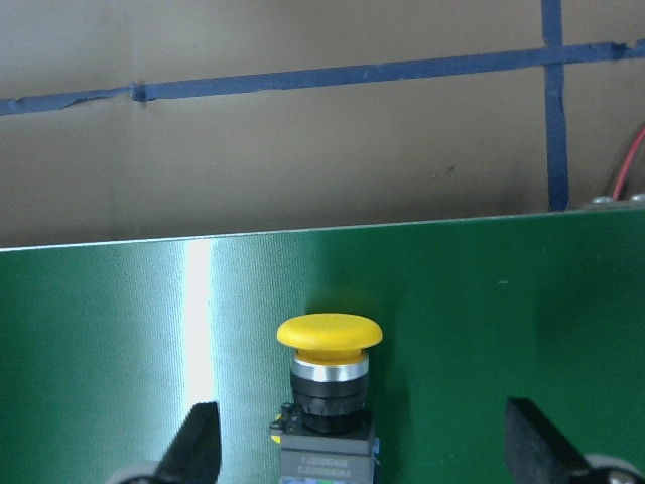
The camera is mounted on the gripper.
Question: Could you tell me the width of the yellow-capped push button @ <326, 338>, in centimeters? Format: JSON
Answer: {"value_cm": 2}

Question: Quick question, how long is the yellow-capped push button @ <326, 338>, in centimeters? Format: JSON
Answer: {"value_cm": 4}

